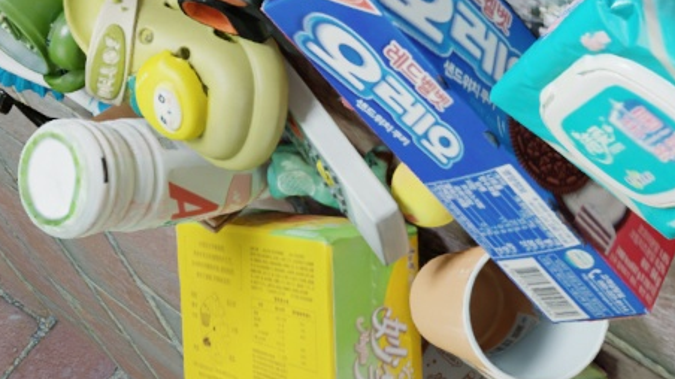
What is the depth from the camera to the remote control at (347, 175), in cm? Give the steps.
Opposite edges: (286, 69), (405, 257)
Real size across the view ≈ 12.2 cm
Size in the image = sqrt((405 - 286)^2 + (257 - 69)^2) = 222 px
Focal length ≈ 1370 px
Depth = focal length * real size / size in the image = 1370 * 12.2 / 222 = 75.3 cm
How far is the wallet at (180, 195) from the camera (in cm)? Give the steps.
Opposite edges: (92, 118), (235, 216)
Real size across the view ≈ 11.7 cm
Size in the image = sqrt((235 - 92)^2 + (216 - 118)^2) = 173 px
Depth = focal length * real size / size in the image = 1370 * 11.7 / 173 = 92.7 cm
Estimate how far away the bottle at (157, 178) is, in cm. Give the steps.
Opposite edges: (19, 196), (259, 168)
Real size across the view ≈ 14.7 cm
Size in the image = sqrt((259 - 19)^2 + (196 - 168)^2) = 242 px
Depth = focal length * real size / size in the image = 1370 * 14.7 / 242 = 83.2 cm
